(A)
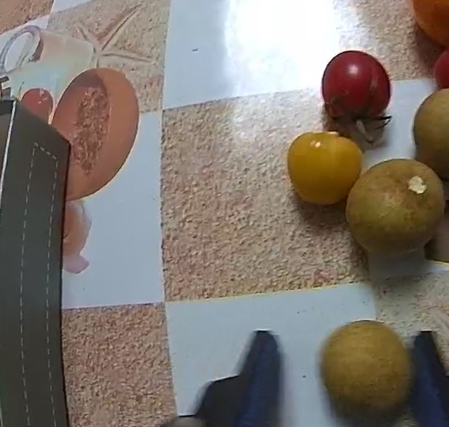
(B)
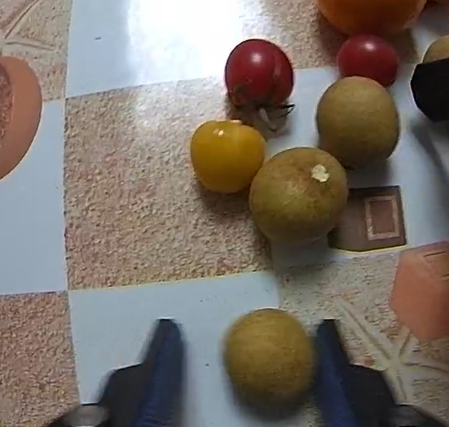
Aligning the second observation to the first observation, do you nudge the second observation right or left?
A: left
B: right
B: right
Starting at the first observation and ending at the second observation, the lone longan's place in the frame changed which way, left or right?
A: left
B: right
A: left
